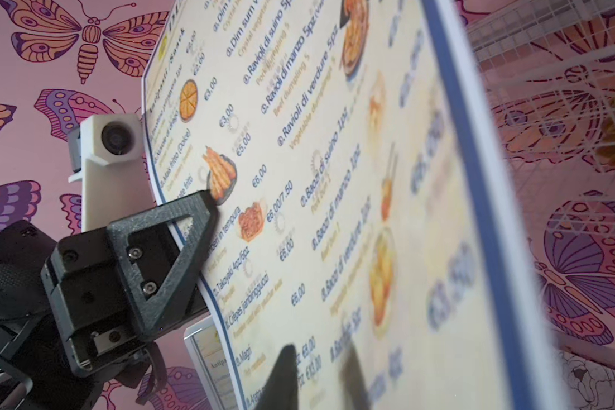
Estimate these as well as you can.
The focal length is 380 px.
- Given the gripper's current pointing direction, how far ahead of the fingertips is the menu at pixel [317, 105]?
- Estimated 59 mm.
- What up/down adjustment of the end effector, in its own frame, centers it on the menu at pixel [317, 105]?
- Move 44 mm up.
